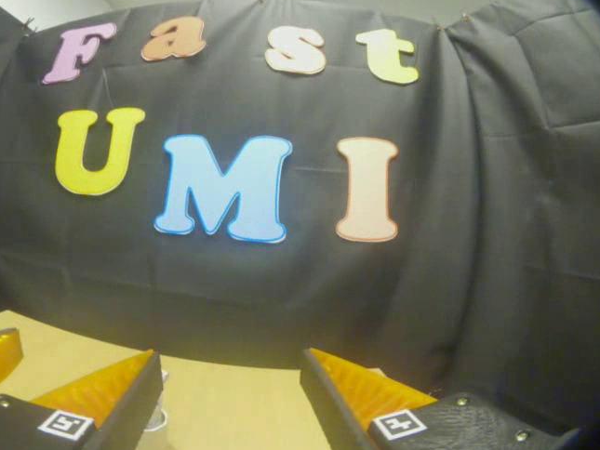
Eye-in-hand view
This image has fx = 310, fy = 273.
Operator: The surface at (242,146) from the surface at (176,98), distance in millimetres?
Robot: 273
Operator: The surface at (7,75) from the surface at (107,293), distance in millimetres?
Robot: 1153
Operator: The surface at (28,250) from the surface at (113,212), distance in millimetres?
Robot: 342
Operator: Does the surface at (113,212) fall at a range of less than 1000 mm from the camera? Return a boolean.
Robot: True
